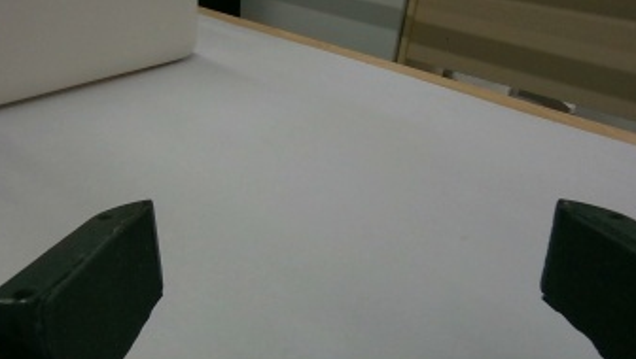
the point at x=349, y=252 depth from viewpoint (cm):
21.1
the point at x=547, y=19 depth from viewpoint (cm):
122.5
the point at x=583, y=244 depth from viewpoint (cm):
8.2
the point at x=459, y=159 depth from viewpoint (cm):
30.4
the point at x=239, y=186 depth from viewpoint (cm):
25.0
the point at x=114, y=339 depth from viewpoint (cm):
7.4
